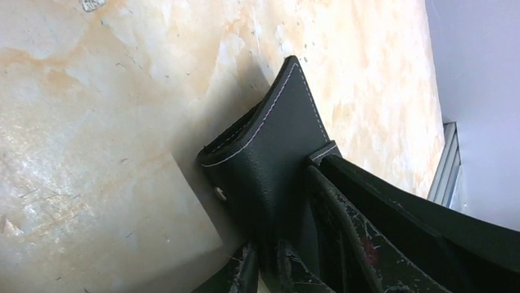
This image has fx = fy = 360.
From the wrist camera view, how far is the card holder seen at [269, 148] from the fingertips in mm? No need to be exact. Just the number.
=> 40
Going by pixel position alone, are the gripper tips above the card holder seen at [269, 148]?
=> no
